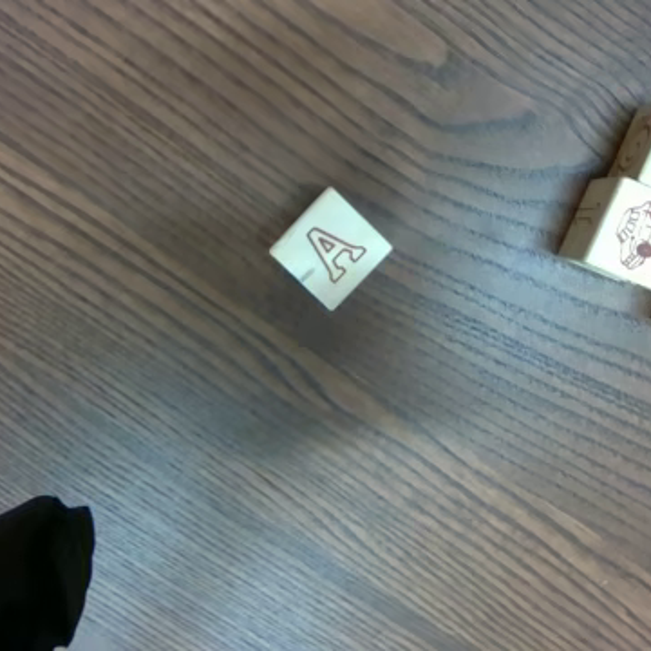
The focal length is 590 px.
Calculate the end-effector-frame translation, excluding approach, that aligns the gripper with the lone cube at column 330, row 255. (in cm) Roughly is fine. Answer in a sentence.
Lining up the fingers on the lone cube at column 330, row 255 means moving them 1 cm left and 1 cm up.
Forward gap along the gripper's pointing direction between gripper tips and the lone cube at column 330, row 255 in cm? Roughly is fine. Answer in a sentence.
The gripper's remaining advance to be level with the lone cube at column 330, row 255 is 11 cm.
